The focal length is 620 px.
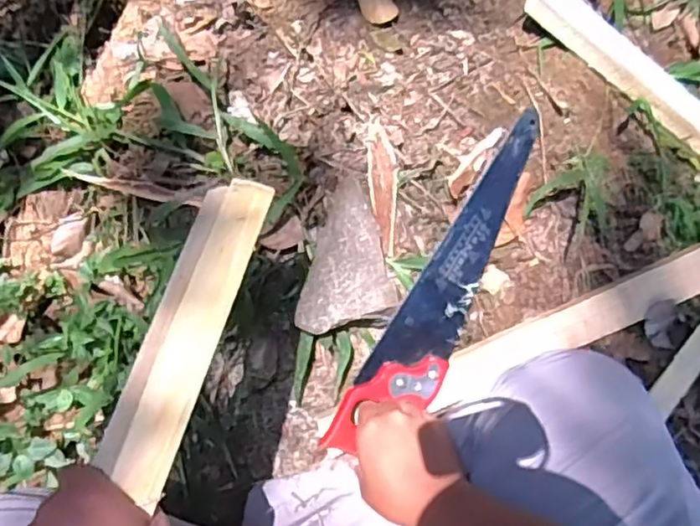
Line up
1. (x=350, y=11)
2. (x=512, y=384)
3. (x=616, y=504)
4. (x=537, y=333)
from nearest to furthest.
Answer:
(x=616, y=504) < (x=512, y=384) < (x=537, y=333) < (x=350, y=11)

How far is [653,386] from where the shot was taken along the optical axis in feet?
2.515

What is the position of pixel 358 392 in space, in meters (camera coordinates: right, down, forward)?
(0.009, 0.136, 0.659)

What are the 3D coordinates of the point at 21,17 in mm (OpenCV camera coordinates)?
(-616, -460, 1169)

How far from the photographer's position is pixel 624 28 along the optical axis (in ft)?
2.886

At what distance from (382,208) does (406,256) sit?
6.5 centimetres

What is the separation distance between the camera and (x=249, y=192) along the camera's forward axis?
530 mm

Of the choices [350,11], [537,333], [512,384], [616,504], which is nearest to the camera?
[616,504]

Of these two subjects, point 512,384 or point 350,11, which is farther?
point 350,11

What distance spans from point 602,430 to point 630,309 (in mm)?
276

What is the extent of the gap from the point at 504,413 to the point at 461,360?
6.33 inches

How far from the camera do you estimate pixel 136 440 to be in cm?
45.0

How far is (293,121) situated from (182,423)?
426 millimetres

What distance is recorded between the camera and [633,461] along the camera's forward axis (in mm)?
520

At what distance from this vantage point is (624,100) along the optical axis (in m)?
0.830

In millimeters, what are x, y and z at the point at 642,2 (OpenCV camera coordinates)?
(414, -369, 883)

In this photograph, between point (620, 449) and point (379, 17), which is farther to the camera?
point (379, 17)

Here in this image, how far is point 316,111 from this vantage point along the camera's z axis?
764 millimetres

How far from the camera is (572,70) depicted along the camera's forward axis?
31.37 inches

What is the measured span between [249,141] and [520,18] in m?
0.388

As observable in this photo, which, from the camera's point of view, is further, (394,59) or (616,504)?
(394,59)

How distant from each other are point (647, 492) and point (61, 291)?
70.3 centimetres

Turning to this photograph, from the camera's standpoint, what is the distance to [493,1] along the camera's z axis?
32.51 inches
